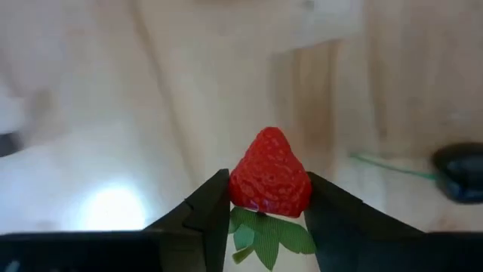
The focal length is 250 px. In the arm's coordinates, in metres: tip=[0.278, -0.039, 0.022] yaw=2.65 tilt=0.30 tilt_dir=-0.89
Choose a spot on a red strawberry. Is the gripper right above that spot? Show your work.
Red strawberry: pixel (269, 181)
Where the gripper would land: (266, 180)
Error right in the image ≈ 0.006 m
Error up in the image ≈ 0.009 m
Image right, in the arm's axes = (cos(yaw), sin(yaw)) = (cos(2.65), sin(2.65)) = (-0.882, 0.472)
Image up, in the arm's axes = (-sin(yaw), cos(yaw)) = (-0.472, -0.882)
Move = error right × image right + error up × image up = 0.006 × (-0.882, 0.472) + 0.009 × (-0.472, -0.882) = (-0.010, -0.005) m
New position = tip + move = (0.278, -0.039) + (-0.010, -0.005) = (0.268, -0.044) m
Length of the move = √((-0.010)² + (-0.005)²) = 0.011 m
Lined up (within 0.02 m)? 0.011 < 0.02, so yes
